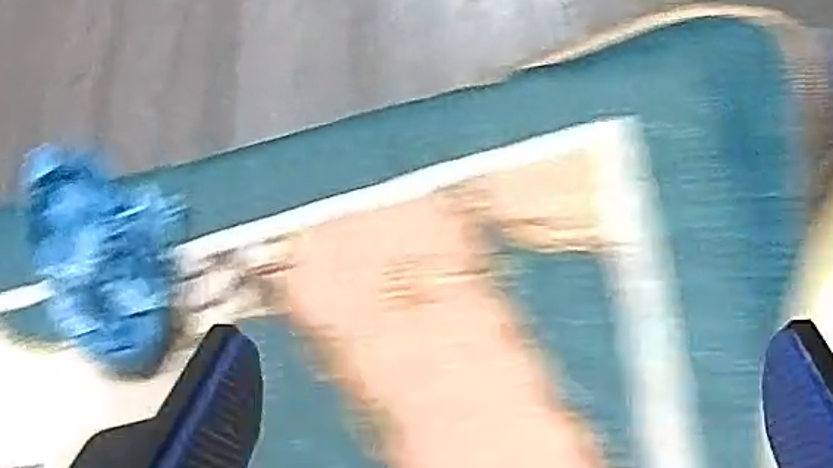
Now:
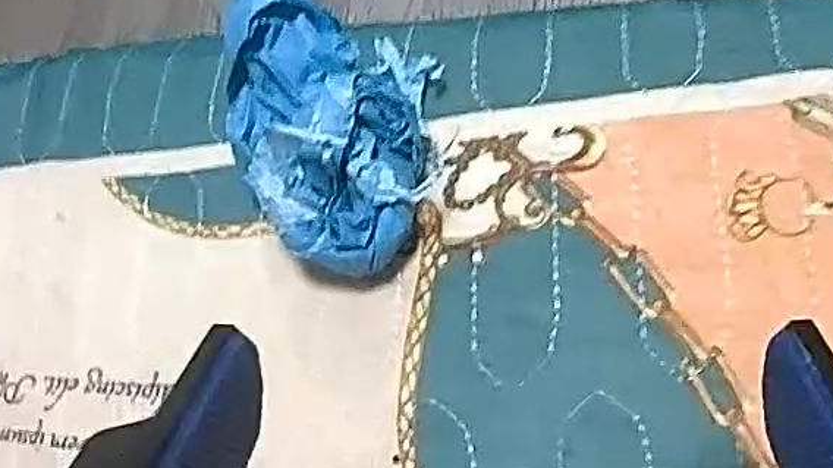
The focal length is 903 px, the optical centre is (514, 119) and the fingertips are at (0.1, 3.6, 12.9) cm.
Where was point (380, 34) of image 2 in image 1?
[146, 180]
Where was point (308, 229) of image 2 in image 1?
[86, 339]
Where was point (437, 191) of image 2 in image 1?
[178, 299]
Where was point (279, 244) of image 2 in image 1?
[81, 351]
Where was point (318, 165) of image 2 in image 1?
[82, 292]
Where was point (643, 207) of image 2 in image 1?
[327, 293]
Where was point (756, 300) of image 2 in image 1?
[410, 358]
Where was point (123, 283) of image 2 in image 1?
[1, 393]
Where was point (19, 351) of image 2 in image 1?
out of view
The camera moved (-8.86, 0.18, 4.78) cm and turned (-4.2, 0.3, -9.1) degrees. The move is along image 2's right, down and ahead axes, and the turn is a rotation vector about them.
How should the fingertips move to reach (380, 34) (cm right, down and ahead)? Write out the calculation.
Same point in image 1: (146, 180)
Lens distortion: too large to triangulate
Estimated depth ≈ 24.5 cm
Right of the camera = (x − centre x) × depth ÷ focal length = (380 − 514) × 24.5 ÷ 903 = -3.6 cm
Down from the camera = (y − centre y) × depth ÷ focal length = (34 − 119) × 24.5 ÷ 903 = -2.3 cm
Offset = (right, down, depth) − fingertips = (-3.6, -2.3, 24.5) − (0.1, 3.6, 12.9) = (-3.7, -5.9, 11.6) cm
Between the fingers? no
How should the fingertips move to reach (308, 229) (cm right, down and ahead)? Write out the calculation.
Same point in image 1: (86, 339)
Lens distortion: too large to triangulate
Estimated depth ≈ 19.8 cm
Right of the camera = (x − centre x) × depth ÷ focal length = (308 − 514) × 19.8 ÷ 903 = -4.5 cm
Down from the camera = (y − centre y) × depth ÷ focal length = (229 − 119) × 19.8 ÷ 903 = 2.4 cm
Offset = (right, down, depth) − fingertips = (-4.5, 2.4, 19.8) − (0.1, 3.6, 12.9) = (-4.6, -1.2, 6.9) cm
Between the fingers? no
